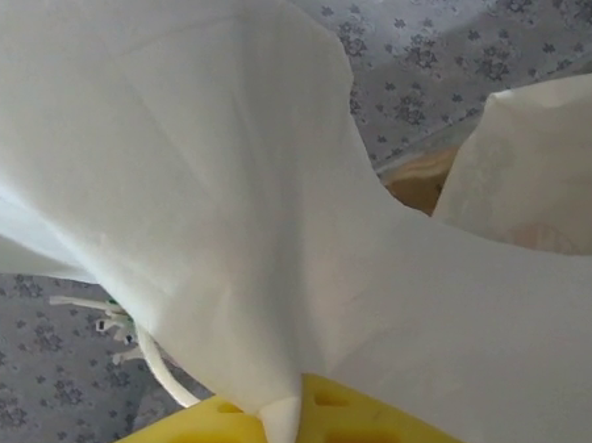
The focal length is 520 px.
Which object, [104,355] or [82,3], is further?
[104,355]

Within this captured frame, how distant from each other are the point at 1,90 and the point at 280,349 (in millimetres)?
44

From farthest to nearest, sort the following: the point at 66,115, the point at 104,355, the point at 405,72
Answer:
the point at 104,355
the point at 405,72
the point at 66,115

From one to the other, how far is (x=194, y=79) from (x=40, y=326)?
82.6cm

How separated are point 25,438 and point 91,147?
79.7 centimetres

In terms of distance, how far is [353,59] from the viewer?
25.29 inches

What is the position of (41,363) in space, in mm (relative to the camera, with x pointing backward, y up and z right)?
(-754, -212, -381)

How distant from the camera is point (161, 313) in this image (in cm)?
5.9

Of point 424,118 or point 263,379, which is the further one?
point 424,118

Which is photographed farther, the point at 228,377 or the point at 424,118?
the point at 424,118

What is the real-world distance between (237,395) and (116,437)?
850mm

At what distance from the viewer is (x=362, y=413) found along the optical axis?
76 millimetres

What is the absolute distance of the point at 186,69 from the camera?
59mm

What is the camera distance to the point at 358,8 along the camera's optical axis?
0.593 metres

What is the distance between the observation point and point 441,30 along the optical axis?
60.0 cm

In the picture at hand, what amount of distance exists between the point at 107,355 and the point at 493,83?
71.0 cm

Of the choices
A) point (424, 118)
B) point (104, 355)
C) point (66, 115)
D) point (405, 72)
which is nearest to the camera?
point (66, 115)

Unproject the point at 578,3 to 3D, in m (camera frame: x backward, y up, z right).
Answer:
(-0.558, 0.236, 0.305)

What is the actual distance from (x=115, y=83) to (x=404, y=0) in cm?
59.0

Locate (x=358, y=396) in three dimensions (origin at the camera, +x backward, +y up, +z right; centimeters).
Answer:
(-8.3, -2.8, 1.0)

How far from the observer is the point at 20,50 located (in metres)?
0.057

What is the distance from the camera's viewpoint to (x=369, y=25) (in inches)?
23.86

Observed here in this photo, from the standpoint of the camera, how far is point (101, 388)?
0.811 meters
